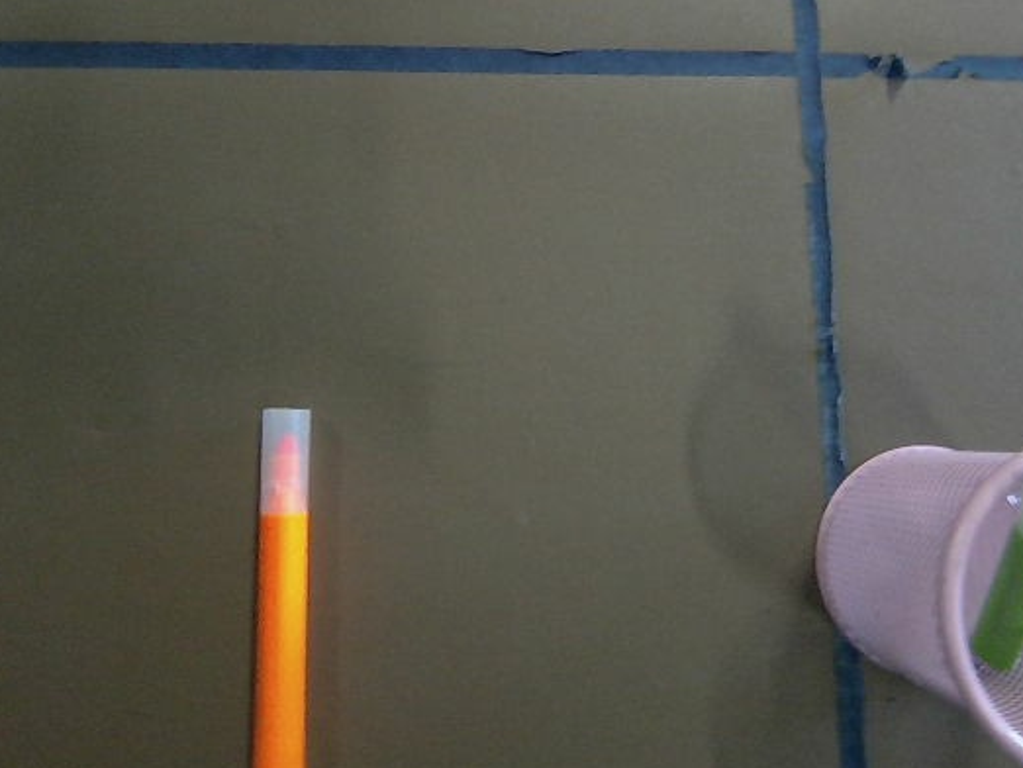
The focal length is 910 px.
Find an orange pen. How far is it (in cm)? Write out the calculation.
Pixel: (279, 759)
Edge pixels: (256, 601), (305, 601)
Size in the image = 305 - 256 = 49 px
True size ≈ 1.6 cm
Distance from the camera = focal length * true size / size in the image = 910 * 1.6 / 49 = 29.7 cm
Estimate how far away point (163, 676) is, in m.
0.305
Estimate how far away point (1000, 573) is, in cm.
26.7
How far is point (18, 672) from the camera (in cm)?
30.1
